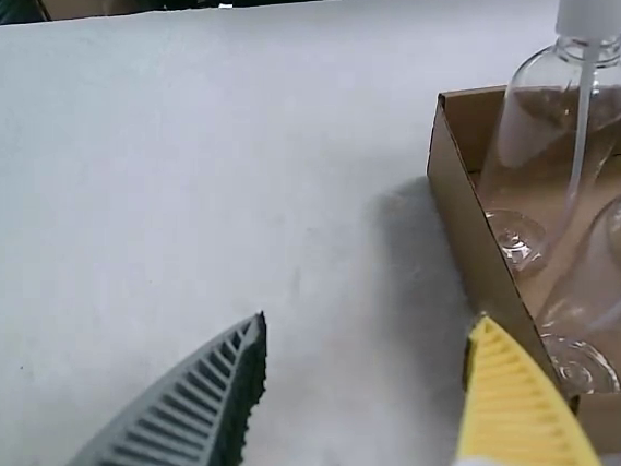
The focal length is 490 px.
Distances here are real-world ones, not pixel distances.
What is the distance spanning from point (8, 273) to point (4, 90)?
20.0 cm

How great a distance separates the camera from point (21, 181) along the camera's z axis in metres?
0.327

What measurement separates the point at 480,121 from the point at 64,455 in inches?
10.09

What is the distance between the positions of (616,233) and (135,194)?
0.261 metres

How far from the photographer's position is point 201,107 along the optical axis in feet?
1.196

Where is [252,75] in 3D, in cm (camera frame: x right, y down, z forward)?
(-4.5, -12.3, 38.5)

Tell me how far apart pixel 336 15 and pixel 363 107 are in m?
0.133

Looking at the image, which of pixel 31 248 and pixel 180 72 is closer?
pixel 31 248

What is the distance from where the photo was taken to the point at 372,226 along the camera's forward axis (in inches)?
11.05

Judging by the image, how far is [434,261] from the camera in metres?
0.263

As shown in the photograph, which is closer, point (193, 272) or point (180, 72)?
point (193, 272)

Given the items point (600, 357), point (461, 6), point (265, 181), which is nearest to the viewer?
point (600, 357)

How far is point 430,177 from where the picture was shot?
0.962ft

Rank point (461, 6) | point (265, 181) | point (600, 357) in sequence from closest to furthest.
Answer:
1. point (600, 357)
2. point (265, 181)
3. point (461, 6)

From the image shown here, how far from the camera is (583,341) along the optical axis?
0.222 meters

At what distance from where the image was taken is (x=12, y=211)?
31.1 cm

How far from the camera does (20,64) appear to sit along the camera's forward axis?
422 mm

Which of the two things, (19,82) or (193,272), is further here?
(19,82)

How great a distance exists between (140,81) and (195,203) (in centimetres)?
15.2

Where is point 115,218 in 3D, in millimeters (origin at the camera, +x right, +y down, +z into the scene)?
(-119, -9, 300)

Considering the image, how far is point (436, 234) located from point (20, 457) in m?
0.227

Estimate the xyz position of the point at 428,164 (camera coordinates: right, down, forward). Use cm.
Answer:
(7.0, -4.1, 29.5)

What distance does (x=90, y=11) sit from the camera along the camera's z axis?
122.0 centimetres
